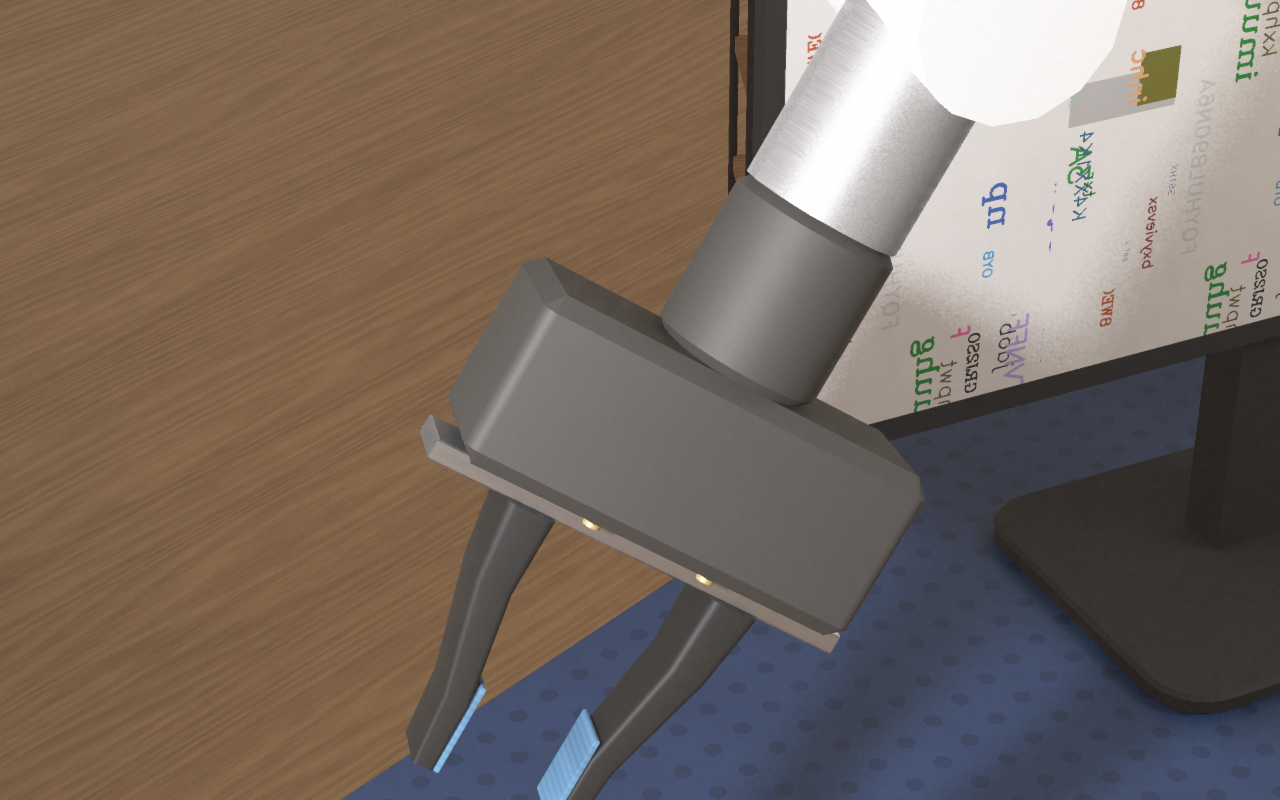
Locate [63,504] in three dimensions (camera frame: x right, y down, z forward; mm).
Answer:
(-649, 118, 2921)

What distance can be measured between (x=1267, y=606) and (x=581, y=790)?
56.0 cm

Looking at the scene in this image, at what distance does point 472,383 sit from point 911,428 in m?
0.433

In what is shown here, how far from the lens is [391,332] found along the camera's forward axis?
3239 mm

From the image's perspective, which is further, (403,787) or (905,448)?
(905,448)

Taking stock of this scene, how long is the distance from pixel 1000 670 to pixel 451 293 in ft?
7.323

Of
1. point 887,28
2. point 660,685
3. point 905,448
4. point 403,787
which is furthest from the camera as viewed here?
point 905,448

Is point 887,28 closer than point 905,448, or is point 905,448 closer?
point 887,28

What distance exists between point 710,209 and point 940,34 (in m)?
2.899

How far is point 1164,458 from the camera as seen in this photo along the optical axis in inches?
49.77

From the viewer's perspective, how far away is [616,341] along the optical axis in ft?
2.092

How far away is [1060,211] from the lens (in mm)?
1041

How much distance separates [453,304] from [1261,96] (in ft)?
7.521

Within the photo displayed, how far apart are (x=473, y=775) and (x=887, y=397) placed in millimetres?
234

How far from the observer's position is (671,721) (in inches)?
43.76

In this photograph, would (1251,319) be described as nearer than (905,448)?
Yes

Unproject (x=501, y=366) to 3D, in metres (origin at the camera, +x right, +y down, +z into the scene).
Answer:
(-0.034, -0.008, 0.643)

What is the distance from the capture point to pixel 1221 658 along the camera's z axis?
113.0 cm

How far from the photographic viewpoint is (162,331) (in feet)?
10.646

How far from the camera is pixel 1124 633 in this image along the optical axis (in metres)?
1.146

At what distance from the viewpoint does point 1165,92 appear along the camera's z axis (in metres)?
1.034

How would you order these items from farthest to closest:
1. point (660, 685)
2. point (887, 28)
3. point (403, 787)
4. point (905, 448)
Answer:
point (905, 448) → point (403, 787) → point (660, 685) → point (887, 28)

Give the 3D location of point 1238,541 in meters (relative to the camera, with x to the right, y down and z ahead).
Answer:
(0.277, 0.066, 1.202)
